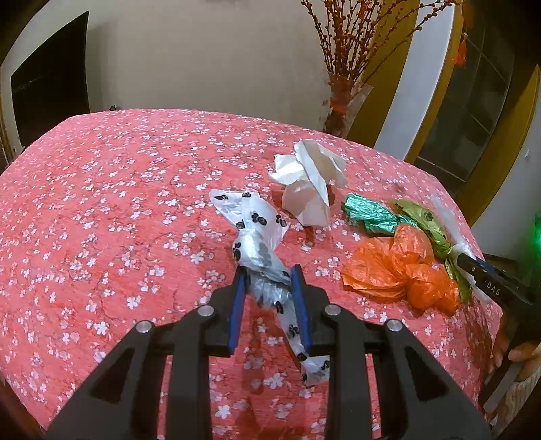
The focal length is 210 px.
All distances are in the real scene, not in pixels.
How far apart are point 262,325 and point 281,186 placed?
168 millimetres

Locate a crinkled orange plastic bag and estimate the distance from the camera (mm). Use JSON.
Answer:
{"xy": [399, 271], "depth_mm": 165}

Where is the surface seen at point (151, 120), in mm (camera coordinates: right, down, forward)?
(-255, -220, 355)

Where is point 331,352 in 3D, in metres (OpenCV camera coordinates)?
(0.022, 0.047, 0.061)

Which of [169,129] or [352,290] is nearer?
[352,290]

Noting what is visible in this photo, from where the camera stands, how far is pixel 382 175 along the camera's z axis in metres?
0.345

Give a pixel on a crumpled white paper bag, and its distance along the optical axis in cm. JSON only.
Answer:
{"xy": [309, 190], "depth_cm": 18.4}

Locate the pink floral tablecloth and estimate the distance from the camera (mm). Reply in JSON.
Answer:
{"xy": [101, 203], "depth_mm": 185}

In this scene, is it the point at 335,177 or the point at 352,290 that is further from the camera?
the point at 335,177

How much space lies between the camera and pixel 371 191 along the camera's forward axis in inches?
11.60

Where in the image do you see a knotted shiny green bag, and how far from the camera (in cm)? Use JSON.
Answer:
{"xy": [369, 213], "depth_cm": 22.9}

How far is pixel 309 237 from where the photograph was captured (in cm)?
20.6

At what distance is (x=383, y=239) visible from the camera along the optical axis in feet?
0.657

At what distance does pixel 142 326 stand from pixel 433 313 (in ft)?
0.852

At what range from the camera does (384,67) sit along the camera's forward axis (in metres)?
0.566

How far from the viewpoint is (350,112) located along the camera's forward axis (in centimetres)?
46.4

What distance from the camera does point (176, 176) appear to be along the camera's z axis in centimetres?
23.8

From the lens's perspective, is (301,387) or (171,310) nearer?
(301,387)

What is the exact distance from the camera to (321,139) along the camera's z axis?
0.397 metres

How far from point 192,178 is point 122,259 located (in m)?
0.130

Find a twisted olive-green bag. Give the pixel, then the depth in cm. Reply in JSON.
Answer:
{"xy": [429, 223], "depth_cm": 22.7}

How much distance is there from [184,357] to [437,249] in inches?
11.98
